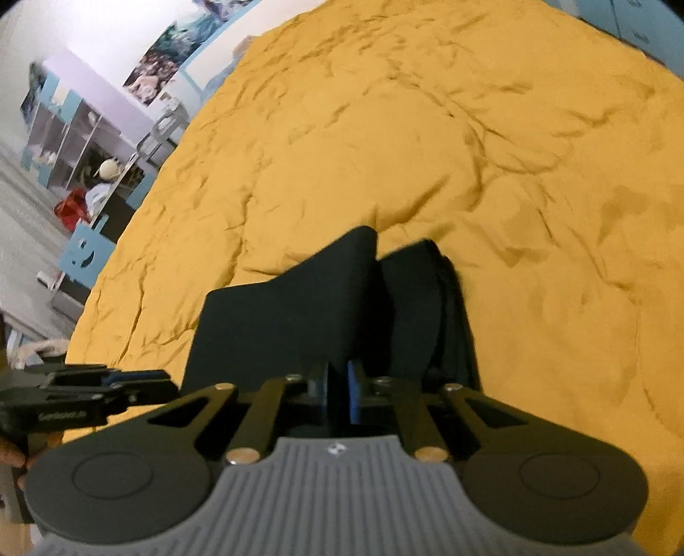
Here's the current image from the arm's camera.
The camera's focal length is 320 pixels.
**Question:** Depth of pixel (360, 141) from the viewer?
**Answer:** It's about 37.2 centimetres away.

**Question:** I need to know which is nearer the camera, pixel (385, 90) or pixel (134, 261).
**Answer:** It looks like pixel (385, 90) is nearer.

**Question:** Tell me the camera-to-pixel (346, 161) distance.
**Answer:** Estimated at 36.6 centimetres.

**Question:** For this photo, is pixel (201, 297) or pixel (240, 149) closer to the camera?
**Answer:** Pixel (201, 297) is nearer.

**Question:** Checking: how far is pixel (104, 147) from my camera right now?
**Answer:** Depth: 206.5 centimetres.

